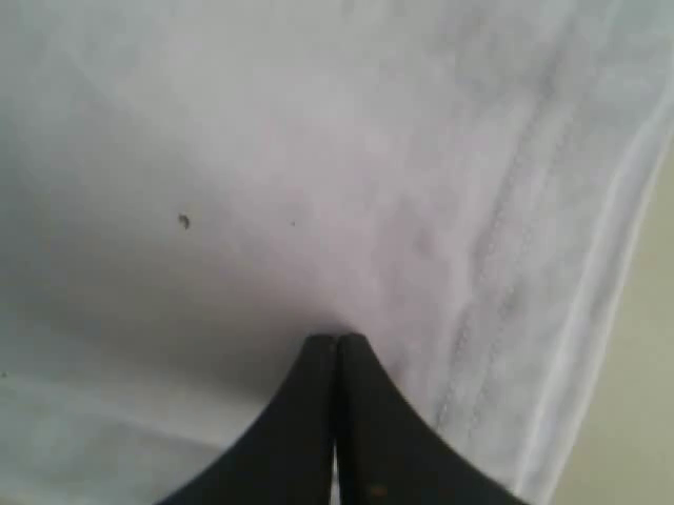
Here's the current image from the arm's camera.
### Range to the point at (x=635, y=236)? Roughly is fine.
Around 11 cm.

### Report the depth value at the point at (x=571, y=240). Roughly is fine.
The depth is 12 cm.

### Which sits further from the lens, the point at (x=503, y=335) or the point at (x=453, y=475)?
It's the point at (x=503, y=335).

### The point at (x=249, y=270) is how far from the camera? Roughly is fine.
I'd say 11 cm.

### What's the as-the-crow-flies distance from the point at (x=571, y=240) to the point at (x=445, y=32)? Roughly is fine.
Roughly 5 cm in a straight line.

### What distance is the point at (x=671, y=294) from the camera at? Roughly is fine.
It's 11 cm away.

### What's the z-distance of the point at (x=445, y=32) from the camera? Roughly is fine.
Around 11 cm.

